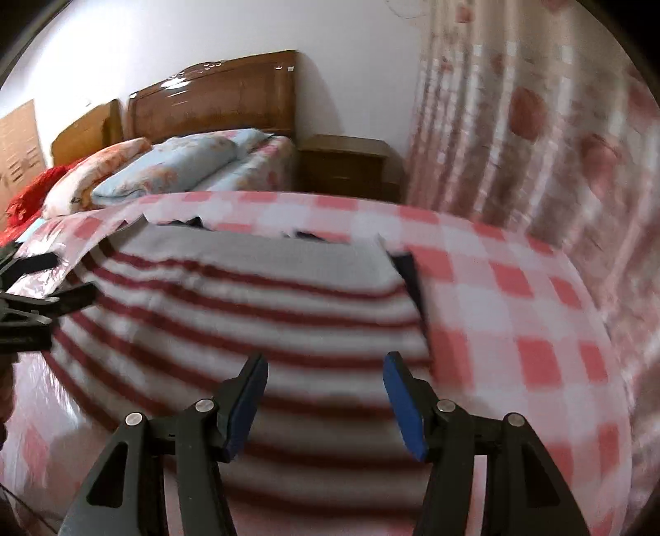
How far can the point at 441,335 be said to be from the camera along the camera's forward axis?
0.19 metres

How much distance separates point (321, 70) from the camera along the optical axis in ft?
3.74

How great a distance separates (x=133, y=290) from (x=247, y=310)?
0.13 meters

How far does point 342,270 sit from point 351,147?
4.241ft

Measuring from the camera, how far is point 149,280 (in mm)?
200

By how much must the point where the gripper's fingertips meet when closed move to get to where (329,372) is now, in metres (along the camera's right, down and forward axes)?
(0.002, 0.018, 0.025)

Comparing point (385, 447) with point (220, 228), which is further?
point (220, 228)

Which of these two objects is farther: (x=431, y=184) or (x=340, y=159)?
(x=340, y=159)

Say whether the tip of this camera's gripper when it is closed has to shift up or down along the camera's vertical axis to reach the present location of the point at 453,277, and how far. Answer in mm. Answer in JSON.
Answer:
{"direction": "up", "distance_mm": 46}

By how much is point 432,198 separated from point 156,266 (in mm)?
923

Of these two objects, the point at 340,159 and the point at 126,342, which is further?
the point at 340,159

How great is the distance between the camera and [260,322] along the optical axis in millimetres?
176

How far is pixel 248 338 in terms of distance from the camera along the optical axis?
166mm

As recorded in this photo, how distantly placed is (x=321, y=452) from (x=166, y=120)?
2.18 metres

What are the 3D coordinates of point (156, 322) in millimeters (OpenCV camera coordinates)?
(-132, 28, 165)

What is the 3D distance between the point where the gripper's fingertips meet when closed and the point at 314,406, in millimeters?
37

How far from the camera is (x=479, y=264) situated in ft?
0.85

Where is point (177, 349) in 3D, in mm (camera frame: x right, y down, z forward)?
(-105, 44, 154)

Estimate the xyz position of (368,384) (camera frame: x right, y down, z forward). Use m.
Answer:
(0.028, 0.061, 0.150)

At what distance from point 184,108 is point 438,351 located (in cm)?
204.9

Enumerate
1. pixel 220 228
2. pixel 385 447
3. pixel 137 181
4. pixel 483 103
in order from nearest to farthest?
pixel 385 447
pixel 220 228
pixel 483 103
pixel 137 181

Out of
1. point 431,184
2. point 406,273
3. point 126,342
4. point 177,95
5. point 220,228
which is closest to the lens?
point 126,342

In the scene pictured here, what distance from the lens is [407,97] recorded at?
3.817ft

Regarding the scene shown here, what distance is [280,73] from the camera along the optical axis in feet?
3.64

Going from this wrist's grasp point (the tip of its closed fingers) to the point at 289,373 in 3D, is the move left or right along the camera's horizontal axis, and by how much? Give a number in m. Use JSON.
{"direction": "left", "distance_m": 0.023}

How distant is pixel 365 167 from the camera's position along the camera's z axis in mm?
1253
